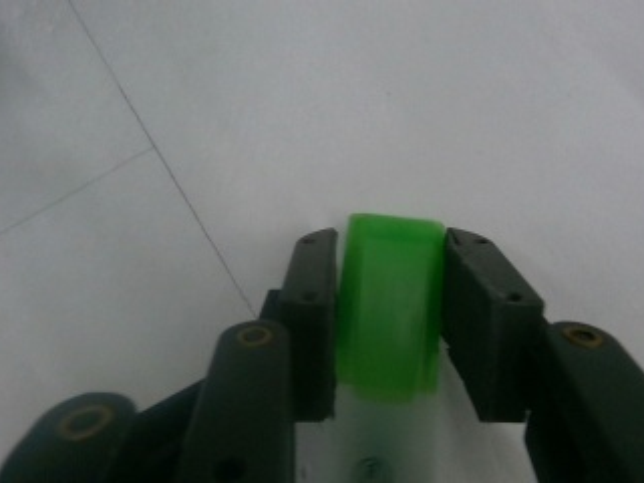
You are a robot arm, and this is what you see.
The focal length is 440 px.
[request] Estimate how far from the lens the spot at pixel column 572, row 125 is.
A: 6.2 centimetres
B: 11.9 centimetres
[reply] B
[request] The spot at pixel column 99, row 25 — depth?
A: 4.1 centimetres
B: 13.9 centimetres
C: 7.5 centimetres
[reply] B
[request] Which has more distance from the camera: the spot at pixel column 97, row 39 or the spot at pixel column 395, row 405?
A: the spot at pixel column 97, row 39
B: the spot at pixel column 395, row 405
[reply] A
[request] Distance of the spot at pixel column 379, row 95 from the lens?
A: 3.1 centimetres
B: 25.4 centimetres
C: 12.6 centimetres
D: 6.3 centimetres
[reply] C
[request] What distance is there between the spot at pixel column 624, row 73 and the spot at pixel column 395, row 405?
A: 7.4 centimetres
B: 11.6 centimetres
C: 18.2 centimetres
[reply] B
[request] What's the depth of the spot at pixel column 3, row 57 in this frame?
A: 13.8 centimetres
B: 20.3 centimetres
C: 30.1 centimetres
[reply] A
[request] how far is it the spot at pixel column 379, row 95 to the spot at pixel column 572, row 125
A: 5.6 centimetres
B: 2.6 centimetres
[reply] A
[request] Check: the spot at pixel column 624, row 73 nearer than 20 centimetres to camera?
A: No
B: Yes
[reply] B
